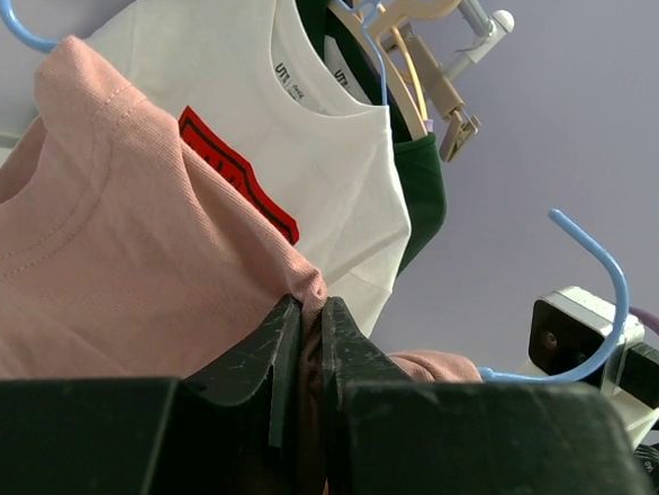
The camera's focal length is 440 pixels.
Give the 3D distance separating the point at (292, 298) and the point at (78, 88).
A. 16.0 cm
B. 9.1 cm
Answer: B.
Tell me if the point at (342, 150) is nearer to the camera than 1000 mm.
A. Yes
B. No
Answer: A.
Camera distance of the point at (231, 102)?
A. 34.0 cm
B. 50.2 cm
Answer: B.
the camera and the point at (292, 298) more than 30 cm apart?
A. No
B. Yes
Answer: A.
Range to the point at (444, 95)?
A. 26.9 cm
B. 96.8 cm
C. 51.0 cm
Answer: C.
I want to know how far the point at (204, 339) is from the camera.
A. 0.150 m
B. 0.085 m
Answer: A.
